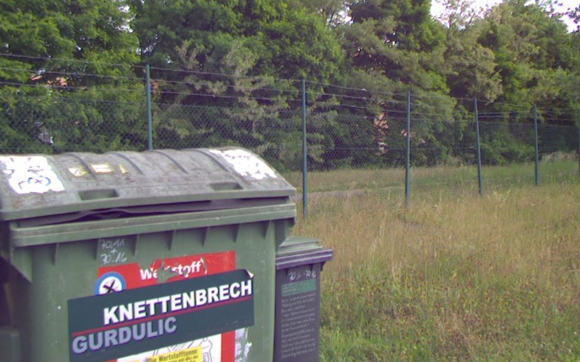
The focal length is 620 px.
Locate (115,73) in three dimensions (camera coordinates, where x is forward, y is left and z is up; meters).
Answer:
(20.62, 6.02, 3.54)

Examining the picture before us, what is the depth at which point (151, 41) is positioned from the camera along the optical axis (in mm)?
23535

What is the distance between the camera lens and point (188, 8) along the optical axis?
81.0 feet

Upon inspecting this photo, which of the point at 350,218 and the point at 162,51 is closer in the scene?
the point at 350,218

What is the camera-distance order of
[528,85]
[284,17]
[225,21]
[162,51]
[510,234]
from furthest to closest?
1. [528,85]
2. [284,17]
3. [225,21]
4. [162,51]
5. [510,234]

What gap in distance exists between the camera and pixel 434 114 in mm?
30383

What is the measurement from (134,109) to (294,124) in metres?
8.19

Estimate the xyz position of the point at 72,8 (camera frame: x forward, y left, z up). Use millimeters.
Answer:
(19989, 7361, 5618)

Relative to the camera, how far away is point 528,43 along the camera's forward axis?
38.3 meters

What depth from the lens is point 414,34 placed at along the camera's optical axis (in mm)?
31824

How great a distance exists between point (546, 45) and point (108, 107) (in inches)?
1499

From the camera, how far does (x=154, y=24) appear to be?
24292mm

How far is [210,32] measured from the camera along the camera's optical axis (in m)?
24.7

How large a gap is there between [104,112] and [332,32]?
12.5 m

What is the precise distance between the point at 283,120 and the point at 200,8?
5793 millimetres

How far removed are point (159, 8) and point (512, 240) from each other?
19.4 m

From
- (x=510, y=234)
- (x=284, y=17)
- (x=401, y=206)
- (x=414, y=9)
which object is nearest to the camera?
(x=510, y=234)

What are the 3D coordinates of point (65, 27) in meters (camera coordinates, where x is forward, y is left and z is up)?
(19.30, 7.32, 4.80)

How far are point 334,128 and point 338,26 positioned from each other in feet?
16.0

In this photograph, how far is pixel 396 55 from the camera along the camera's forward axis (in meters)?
29.4

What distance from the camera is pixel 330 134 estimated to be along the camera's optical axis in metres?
28.2

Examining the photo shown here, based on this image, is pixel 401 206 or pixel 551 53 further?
pixel 551 53

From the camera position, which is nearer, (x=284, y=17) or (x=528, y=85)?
(x=284, y=17)
